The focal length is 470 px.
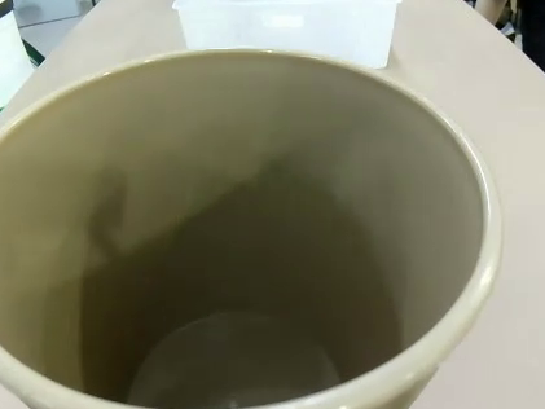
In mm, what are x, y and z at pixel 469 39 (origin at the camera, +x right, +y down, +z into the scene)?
(240, -200, 515)

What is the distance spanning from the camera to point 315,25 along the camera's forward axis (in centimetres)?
42.2

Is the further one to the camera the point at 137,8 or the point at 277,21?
the point at 137,8

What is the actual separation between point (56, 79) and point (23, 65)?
1.033 ft

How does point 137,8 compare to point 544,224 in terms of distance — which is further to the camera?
point 137,8

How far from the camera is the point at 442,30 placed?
0.534 m

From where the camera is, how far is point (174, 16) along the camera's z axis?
60.2cm

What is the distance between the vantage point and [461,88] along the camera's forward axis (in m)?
0.417

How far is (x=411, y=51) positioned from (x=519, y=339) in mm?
354

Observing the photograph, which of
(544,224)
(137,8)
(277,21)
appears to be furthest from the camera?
(137,8)

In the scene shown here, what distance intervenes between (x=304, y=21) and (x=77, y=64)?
0.895ft

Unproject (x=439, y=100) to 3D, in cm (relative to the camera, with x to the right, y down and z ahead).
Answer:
(15.0, -9.4, 39.9)

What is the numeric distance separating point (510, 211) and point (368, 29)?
0.226 meters

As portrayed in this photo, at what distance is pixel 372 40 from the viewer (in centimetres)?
43.2

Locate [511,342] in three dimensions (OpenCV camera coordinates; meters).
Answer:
(0.126, 0.069, 0.216)

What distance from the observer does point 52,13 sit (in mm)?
3418

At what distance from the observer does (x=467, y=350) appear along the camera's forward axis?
21.5cm

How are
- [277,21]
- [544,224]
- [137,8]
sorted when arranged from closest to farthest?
[544,224] → [277,21] → [137,8]

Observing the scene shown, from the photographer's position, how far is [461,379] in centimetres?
20.3

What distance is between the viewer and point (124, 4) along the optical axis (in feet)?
2.220

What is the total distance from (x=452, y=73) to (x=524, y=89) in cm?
7.7

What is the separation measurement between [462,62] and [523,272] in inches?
11.39
